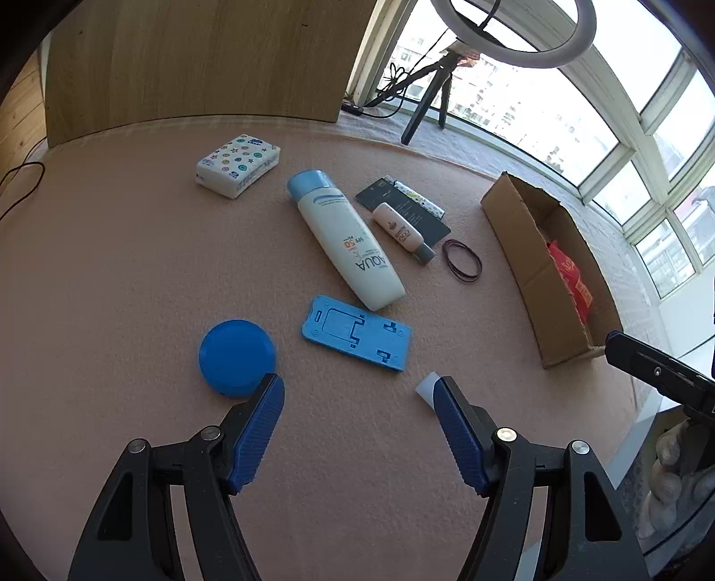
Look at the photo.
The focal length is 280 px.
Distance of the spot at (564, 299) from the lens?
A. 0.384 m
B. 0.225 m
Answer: B. 0.225 m
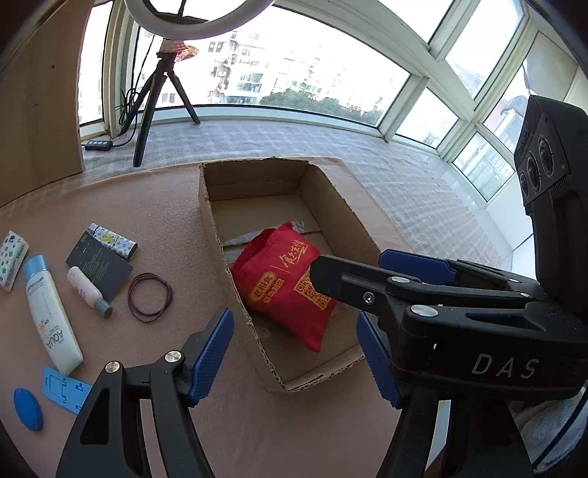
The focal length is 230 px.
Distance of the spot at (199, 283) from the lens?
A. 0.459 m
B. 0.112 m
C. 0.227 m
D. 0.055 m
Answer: C. 0.227 m
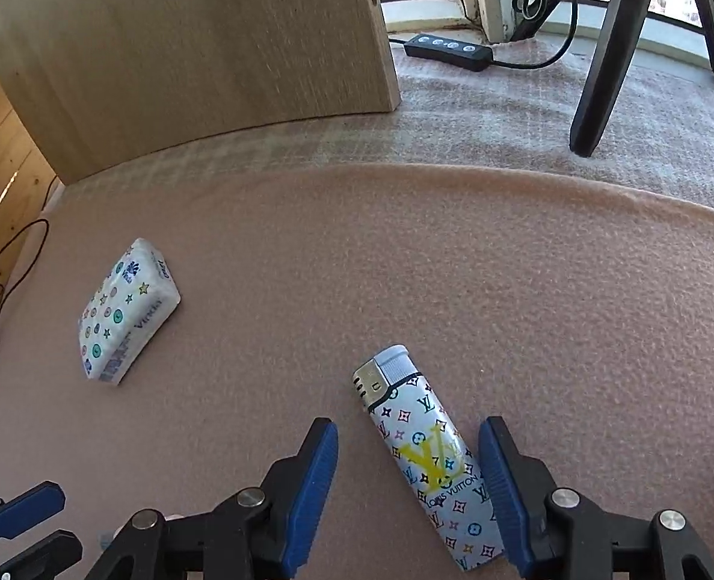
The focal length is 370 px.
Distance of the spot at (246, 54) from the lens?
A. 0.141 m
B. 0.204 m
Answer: B. 0.204 m
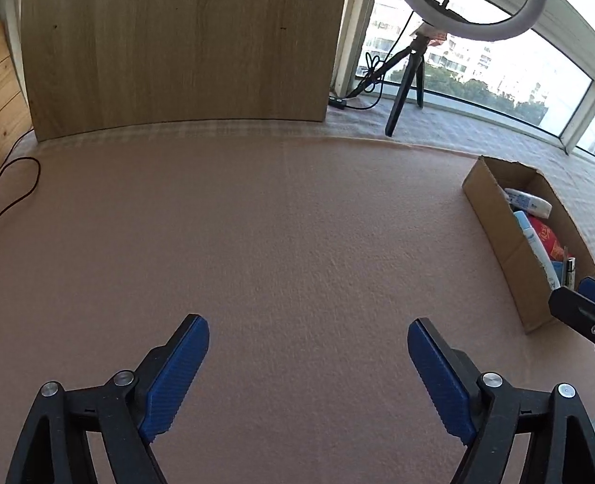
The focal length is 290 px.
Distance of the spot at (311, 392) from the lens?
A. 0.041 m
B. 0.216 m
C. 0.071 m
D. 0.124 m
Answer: B. 0.216 m
